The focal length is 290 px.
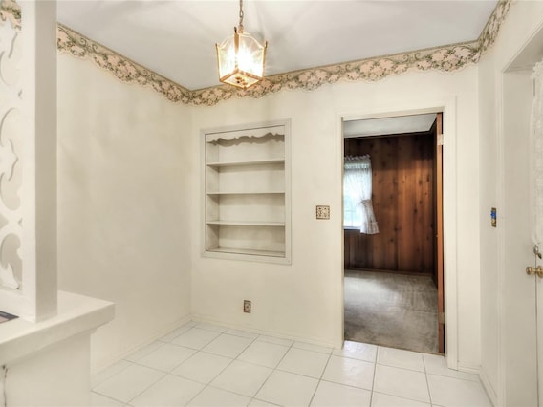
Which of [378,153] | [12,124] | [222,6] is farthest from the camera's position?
[378,153]

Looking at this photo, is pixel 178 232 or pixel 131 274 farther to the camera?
pixel 178 232

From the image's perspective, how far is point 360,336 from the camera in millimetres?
2837

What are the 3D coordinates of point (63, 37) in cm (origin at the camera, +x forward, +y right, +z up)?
(207, -145, 116)

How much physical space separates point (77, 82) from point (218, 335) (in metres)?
2.48

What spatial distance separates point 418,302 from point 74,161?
13.4ft

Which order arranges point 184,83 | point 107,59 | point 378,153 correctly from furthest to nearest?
point 378,153 > point 184,83 > point 107,59

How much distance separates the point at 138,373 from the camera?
2.26 meters

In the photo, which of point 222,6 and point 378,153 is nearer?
point 222,6

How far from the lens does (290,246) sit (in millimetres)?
2771

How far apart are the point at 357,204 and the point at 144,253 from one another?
3.94 m

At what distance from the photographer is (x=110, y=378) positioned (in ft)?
7.18

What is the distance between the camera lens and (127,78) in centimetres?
253

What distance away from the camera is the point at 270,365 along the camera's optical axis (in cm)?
235

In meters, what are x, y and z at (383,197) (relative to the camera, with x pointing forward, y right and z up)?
(5.32, 2.11, 0.12)

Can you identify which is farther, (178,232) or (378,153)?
(378,153)

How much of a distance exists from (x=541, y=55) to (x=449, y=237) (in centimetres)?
131

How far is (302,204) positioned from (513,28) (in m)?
1.85

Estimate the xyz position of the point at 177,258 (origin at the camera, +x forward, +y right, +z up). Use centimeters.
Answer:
(306, -99, -58)

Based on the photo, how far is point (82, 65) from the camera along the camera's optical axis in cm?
219

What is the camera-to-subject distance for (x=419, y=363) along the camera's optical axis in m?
2.33

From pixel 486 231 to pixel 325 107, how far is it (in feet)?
5.34

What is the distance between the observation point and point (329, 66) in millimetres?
2623
